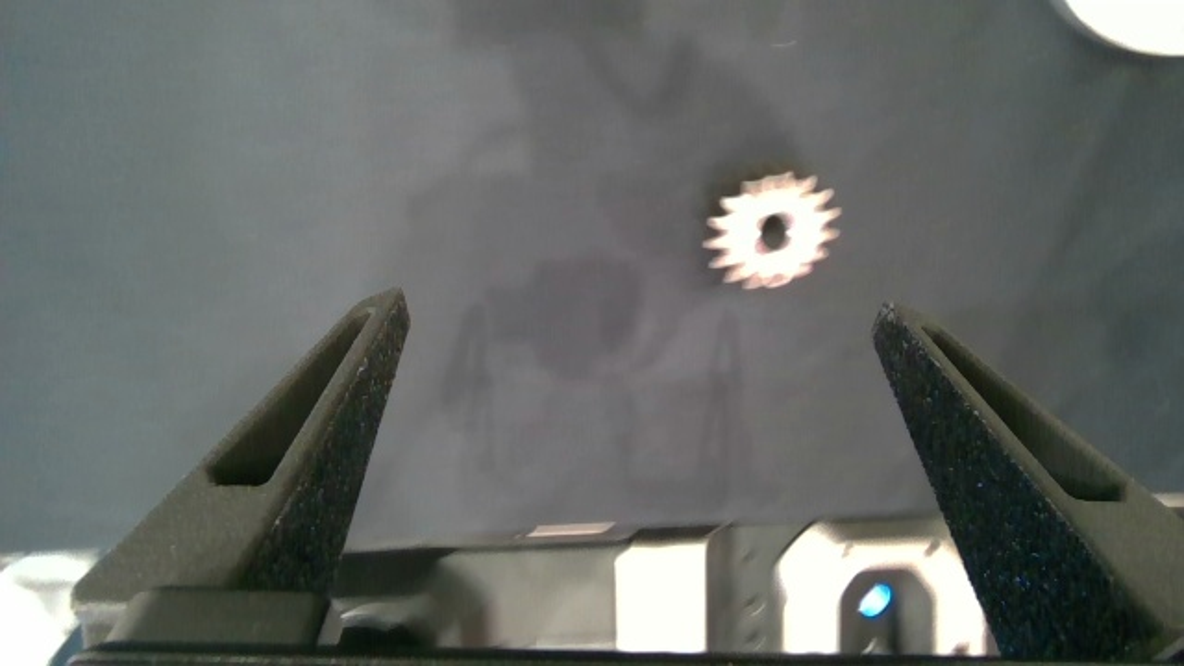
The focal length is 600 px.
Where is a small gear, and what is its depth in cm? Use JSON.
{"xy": [774, 232], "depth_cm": 21.7}
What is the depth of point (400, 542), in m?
0.315
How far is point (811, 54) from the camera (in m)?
0.201
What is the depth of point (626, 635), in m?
0.387
